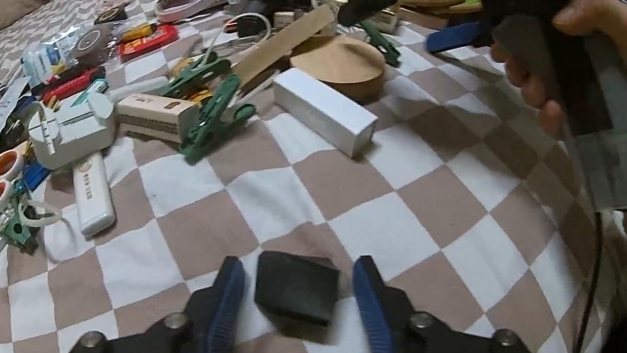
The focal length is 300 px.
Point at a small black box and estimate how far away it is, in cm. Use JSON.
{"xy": [297, 294], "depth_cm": 9.8}
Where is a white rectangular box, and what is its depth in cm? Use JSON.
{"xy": [323, 111], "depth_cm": 15.5}
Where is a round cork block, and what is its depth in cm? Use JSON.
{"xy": [340, 68], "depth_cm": 18.1}
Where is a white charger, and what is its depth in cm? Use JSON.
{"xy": [73, 130], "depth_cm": 14.7}
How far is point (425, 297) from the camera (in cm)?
11.4
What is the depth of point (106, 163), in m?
0.160
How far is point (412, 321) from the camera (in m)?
0.076
